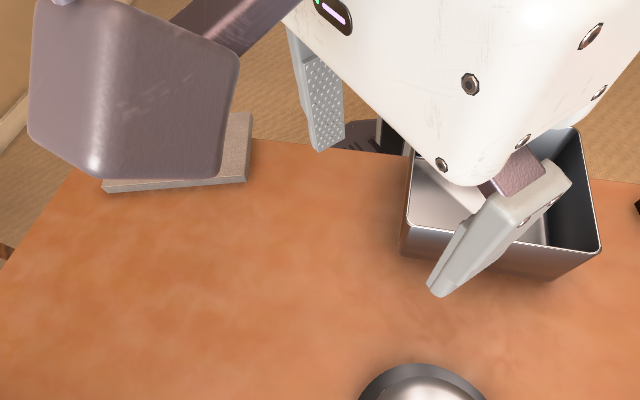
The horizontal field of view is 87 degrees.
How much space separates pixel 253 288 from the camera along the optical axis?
0.42m

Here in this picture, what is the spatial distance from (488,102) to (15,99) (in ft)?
7.92

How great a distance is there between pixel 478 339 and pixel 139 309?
401 millimetres

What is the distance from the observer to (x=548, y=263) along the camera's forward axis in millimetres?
343

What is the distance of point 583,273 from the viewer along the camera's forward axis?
1.272 ft

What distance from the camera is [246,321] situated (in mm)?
398

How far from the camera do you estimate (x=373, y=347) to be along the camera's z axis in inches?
14.58

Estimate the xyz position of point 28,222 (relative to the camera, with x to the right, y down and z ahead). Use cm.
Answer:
(-128.0, 9.9, 147.4)

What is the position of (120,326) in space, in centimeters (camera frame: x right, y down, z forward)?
(-24.4, 15.5, 41.0)

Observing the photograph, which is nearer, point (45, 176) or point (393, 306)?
point (393, 306)

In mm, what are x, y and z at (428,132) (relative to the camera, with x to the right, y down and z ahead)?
(26, -16, 80)

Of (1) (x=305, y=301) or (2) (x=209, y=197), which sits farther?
(2) (x=209, y=197)

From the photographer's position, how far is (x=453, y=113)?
6.9cm

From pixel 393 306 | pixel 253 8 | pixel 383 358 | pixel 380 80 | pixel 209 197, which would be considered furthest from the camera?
pixel 209 197

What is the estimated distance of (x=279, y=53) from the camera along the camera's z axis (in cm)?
189.9

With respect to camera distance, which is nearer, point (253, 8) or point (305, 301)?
point (253, 8)

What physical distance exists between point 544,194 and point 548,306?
0.36 m

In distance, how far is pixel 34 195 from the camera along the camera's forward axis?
5.082ft

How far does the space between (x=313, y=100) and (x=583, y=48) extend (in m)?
0.14

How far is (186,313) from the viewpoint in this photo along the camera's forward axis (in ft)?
1.35

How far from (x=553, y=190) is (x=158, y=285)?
0.45 meters

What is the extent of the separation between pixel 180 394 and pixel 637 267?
53.4 cm

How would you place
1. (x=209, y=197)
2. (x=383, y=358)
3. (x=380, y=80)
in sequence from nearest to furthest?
(x=380, y=80) → (x=383, y=358) → (x=209, y=197)
